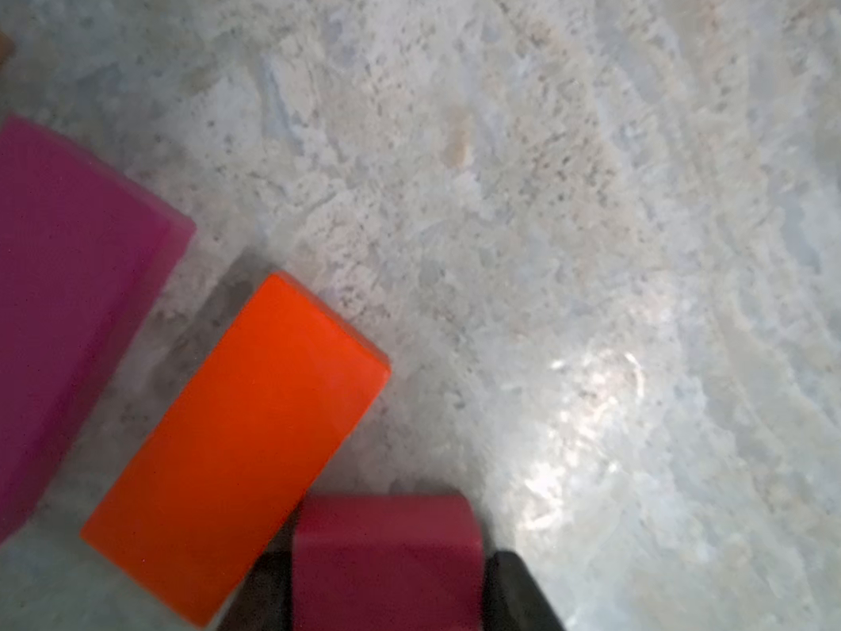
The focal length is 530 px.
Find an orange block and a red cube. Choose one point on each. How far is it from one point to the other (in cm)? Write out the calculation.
Orange block: pixel (238, 441), depth ≈ 8.2 cm
Red cube: pixel (388, 606), depth ≈ 8.2 cm
Gap in the image plane ≈ 3.3 cm
Depth gap = 8.2 - 8.2 = 0.0 cm
Distance = √(gap in the image plane² + depth gap²) = √(3.3² + 0.0²) = 3.3 cm
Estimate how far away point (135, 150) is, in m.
0.091
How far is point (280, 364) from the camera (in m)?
0.081
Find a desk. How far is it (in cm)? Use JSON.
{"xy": [787, 200], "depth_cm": 9.7}
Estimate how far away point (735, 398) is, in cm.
9.8
